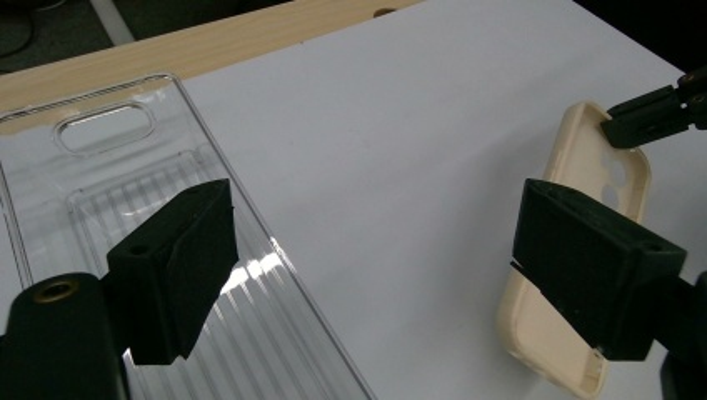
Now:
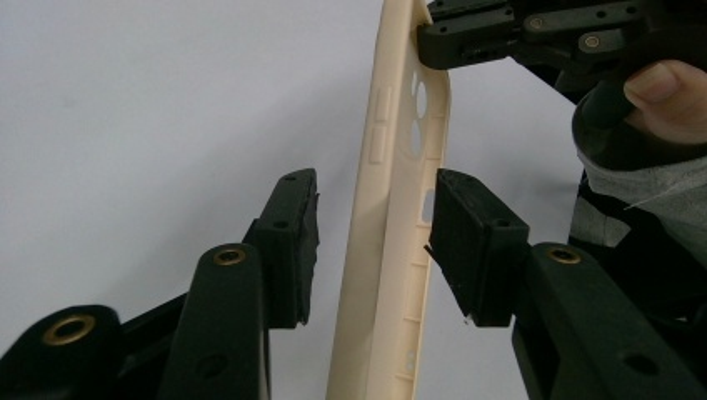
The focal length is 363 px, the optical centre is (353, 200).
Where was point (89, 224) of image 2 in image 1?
[381, 235]
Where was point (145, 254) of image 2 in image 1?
[416, 265]
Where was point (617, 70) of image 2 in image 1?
out of view
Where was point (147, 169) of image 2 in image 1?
[417, 201]
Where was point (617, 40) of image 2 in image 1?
out of view
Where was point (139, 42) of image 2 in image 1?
[410, 104]
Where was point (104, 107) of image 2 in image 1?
[389, 151]
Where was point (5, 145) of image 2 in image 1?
[335, 173]
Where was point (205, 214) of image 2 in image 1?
[457, 243]
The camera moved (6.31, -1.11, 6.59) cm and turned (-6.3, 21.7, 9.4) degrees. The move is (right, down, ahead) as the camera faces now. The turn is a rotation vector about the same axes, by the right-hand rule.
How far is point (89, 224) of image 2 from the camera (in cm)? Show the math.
In image 1: (381, 235)
Lens distortion: small
Corrected for the turn = (381, 235) rotated by (6.3, -21.7, -9.4) degrees = (243, 202)
Parallax in x = 243 − 89 = 154 px
Pixels from centre = 243 − 353 = -110 px
Depth = (focal length × move right − pixels from centre × move ahead) ÷ parallax = (363 × 6.31 − (-110) × 6.59) ÷ 154 = (2290.53 − (-724.9)) ÷ 154 = 3015.43 ÷ 154 = 19.6 cm
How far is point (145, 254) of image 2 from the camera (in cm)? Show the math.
In image 1: (416, 265)
Lens distortion: small
Corrected for the turn = (416, 265) rotated by (6.3, -21.7, -9.4) degrees = (284, 225)
Parallax in x = 284 − 145 = 139 px
Pixels from centre = 284 − 353 = -69 px
Depth = (focal length × move right − pixels from centre × move ahead) ÷ parallax = (363 × 6.31 − (-69) × 6.59) ÷ 139 = (2290.53 − (-454.71)) ÷ 139 = 2745.24 ÷ 139 = 19.7 cm
